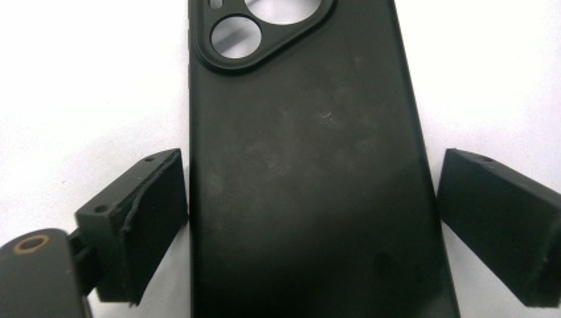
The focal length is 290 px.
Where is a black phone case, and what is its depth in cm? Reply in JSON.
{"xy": [318, 243], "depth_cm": 7.8}
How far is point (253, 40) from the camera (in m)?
0.108
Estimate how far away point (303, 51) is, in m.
0.100
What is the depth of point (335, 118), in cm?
9.4
